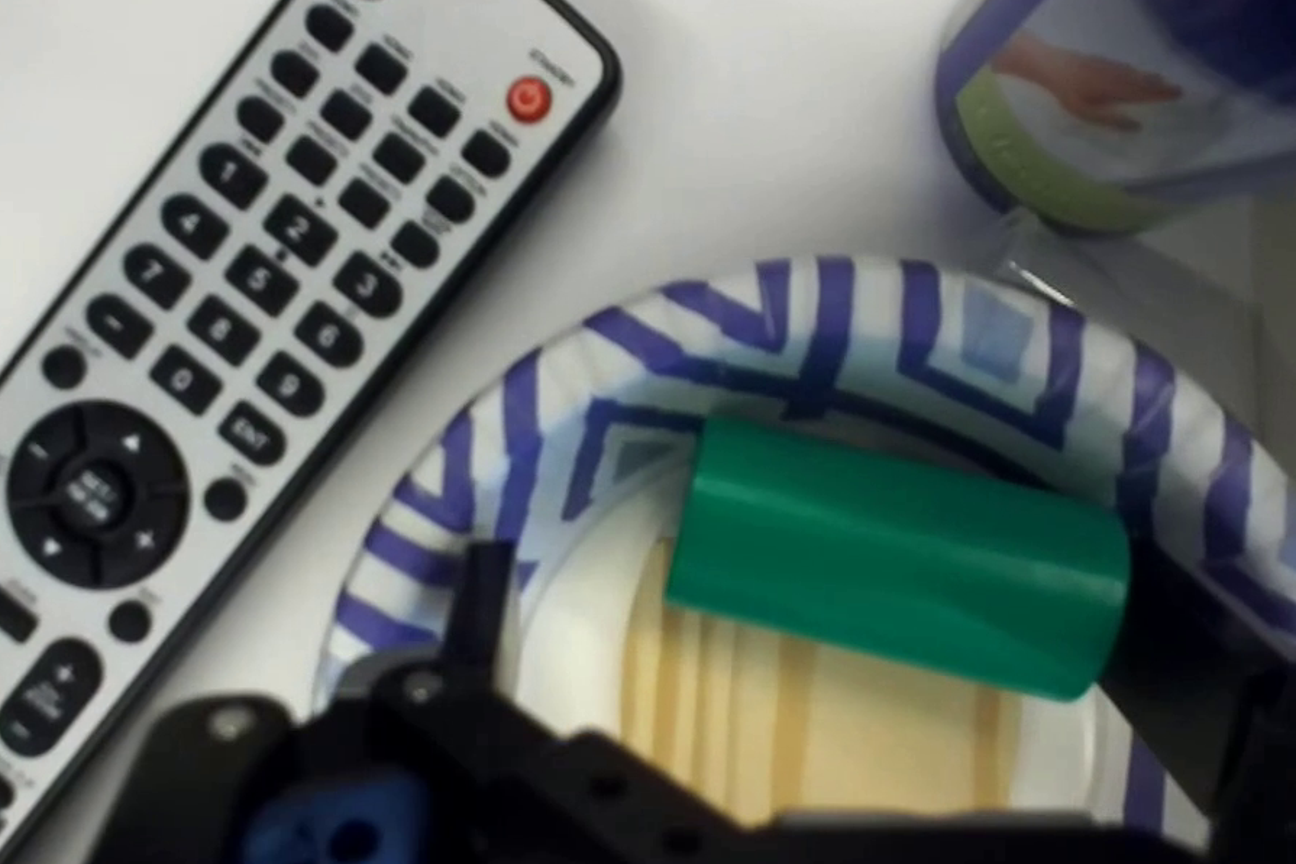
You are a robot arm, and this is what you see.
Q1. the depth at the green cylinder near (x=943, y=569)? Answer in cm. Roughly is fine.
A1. The camera is 15 cm from the green cylinder near (x=943, y=569).

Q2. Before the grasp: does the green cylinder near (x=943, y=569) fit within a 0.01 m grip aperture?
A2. No

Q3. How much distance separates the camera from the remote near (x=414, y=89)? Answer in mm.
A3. The camera is 164 mm from the remote near (x=414, y=89).

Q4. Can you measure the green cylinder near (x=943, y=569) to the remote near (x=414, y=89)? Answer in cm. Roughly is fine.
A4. It comes to 11 cm.

